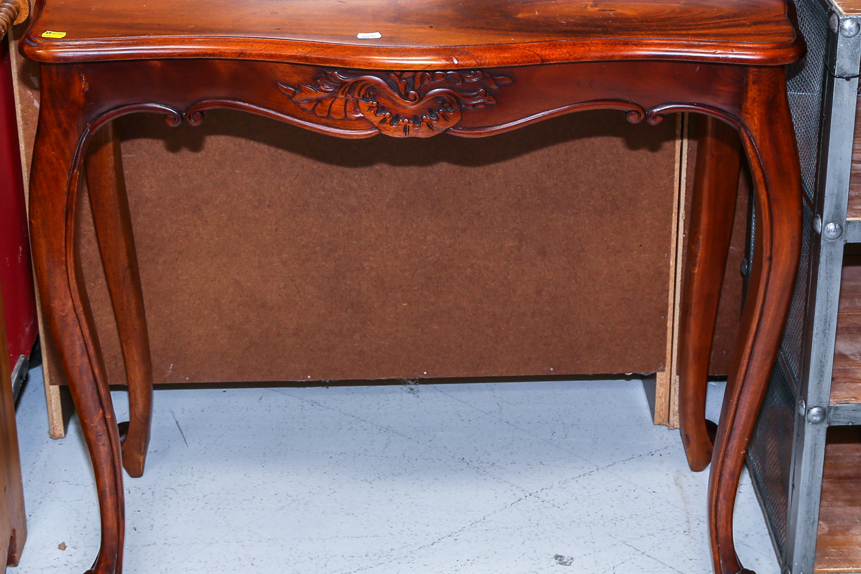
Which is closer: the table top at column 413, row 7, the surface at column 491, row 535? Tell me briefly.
The table top at column 413, row 7 is nearer the lens.
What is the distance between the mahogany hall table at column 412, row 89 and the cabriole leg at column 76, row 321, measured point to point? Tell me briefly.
Just about 0.54 m.
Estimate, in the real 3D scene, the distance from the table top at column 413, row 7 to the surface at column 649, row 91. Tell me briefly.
0.30 m
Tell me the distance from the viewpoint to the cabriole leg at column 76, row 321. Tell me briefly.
Roughly 2.28 m.
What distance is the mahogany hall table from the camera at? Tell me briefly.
I'd say 2.09 m.
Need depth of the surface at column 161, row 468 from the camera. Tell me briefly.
I'd say 2.73 m.
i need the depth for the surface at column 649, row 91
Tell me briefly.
2.13 m.
